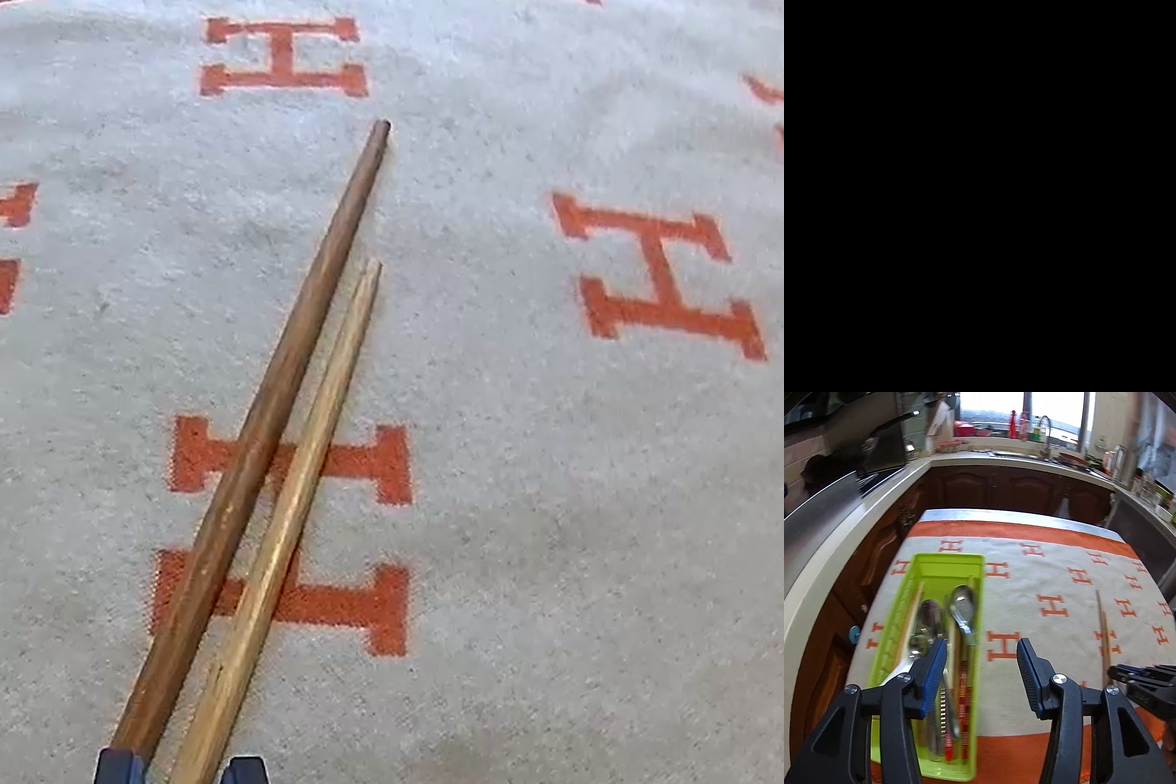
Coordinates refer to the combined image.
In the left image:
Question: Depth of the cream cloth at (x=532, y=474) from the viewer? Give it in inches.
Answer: About 6.0 inches from the camera.

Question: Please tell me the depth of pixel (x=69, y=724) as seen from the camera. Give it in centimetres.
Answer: Roughly 12.1 centimetres.

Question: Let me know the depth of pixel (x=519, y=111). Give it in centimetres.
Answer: Roughly 21.5 centimetres from the viewpoint.

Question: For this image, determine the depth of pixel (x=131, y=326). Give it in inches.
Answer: Roughly 6.6 inches.

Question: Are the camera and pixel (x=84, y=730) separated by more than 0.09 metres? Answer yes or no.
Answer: Yes

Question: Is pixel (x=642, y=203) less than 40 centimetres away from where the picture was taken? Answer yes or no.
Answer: Yes

